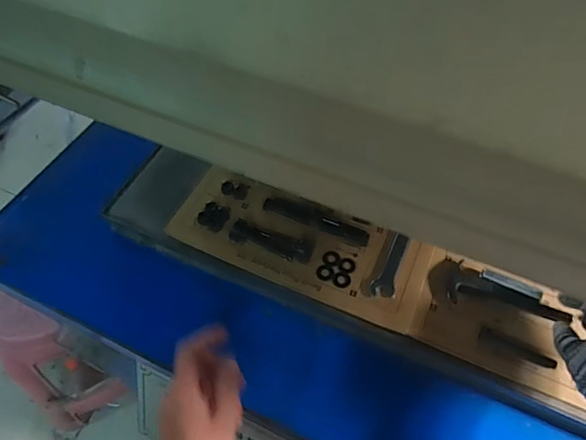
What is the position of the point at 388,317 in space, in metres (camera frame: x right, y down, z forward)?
(0.106, 0.108, 0.498)

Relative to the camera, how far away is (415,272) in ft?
1.728

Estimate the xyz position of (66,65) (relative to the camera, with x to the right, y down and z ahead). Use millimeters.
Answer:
(-104, -72, 208)

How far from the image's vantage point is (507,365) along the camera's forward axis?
472mm

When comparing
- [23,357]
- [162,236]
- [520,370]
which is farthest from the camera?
[23,357]

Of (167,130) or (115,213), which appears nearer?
(167,130)

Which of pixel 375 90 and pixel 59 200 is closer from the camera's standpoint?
pixel 375 90

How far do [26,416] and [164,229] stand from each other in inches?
48.27

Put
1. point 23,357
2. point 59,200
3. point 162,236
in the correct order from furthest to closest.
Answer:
point 23,357 > point 59,200 > point 162,236

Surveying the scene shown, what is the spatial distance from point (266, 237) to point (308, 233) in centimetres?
5.3

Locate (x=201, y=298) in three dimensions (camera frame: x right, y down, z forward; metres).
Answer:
(-0.114, 0.098, 0.560)

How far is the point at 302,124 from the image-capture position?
6.78 inches

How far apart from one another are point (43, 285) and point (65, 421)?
33.43 inches

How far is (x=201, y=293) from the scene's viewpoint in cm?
56.3

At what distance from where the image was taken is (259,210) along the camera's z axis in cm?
58.9

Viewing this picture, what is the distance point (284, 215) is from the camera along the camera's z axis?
586mm

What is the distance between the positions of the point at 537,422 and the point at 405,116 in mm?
455

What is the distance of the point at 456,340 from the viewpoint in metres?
0.490

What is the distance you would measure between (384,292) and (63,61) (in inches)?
15.91

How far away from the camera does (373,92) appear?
0.497ft

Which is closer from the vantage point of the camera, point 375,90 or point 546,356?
point 375,90

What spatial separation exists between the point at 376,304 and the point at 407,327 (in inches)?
1.61

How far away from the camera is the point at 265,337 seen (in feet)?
1.743
